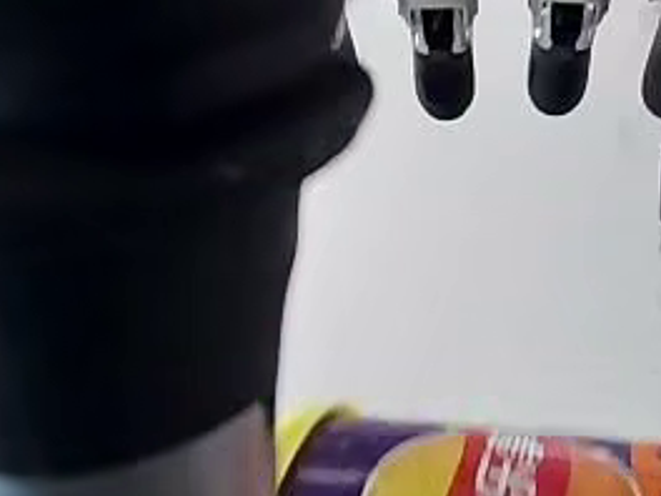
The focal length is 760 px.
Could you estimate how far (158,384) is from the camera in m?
0.06

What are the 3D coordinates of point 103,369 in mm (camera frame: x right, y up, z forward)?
(-17, -9, 60)

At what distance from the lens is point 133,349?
0.06 metres

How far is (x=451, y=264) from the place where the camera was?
104.1 cm

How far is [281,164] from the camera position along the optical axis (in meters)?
0.06

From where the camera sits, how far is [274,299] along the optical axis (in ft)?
0.22

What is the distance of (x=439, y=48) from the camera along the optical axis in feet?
0.62

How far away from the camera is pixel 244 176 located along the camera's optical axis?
58mm

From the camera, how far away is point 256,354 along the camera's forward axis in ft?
0.22

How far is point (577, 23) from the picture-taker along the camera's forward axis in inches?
6.71
